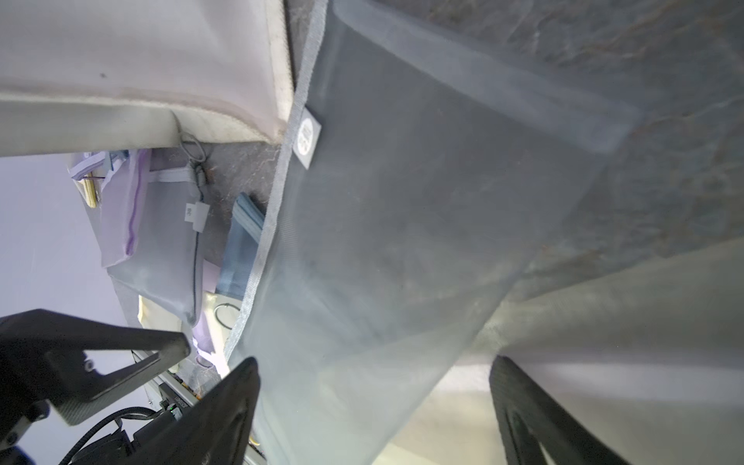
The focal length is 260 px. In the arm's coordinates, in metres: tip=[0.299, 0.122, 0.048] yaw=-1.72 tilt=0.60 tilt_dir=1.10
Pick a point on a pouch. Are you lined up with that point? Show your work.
Pouch: pixel (423, 242)
Where the gripper would land if lowered straight down: (419, 318)
Error right in the picture ≈ 0.000 m
Error up in the picture ≈ 0.036 m
Picture right, in the arm's axes = (cos(yaw), sin(yaw)) = (cos(-1.72), sin(-1.72)) = (-0.149, -0.989)
Picture up, in the arm's axes = (-sin(yaw), cos(yaw)) = (0.989, -0.149)
Move = error right × picture right + error up × picture up = 0.000 × (-0.149, -0.989) + 0.036 × (0.989, -0.149) = (0.036, -0.005) m
Target = tip + move = (0.299, 0.122) + (0.036, -0.005) = (0.335, 0.117) m
Distance to move = √(0.036² + (-0.005)²) = 0.036 m
Lined up (within 0.02 m)? 0.036 ≥ 0.02, so no
